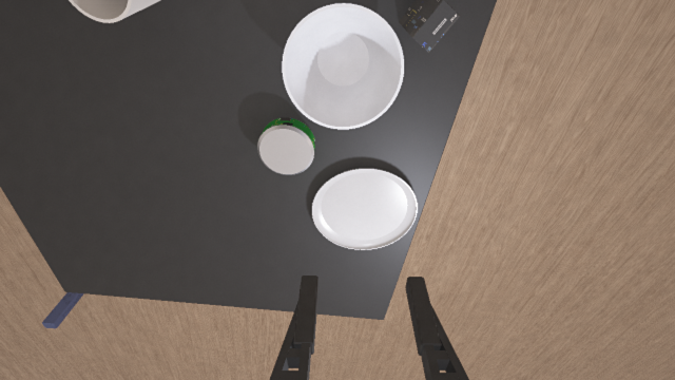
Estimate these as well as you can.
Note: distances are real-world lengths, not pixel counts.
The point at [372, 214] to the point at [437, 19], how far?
35 cm.
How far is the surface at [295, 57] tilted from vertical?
28°.
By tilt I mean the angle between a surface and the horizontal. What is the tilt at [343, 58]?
0°.
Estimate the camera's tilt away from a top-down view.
36°.
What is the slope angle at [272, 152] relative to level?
0°.
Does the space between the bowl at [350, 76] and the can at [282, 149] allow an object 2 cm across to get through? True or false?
True.
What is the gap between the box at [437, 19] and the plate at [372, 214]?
20 cm.
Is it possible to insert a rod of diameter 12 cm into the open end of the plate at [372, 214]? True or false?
True.
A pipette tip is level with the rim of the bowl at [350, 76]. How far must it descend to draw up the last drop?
6 cm.
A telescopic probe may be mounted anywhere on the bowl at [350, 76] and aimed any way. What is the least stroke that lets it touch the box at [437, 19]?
1 cm.
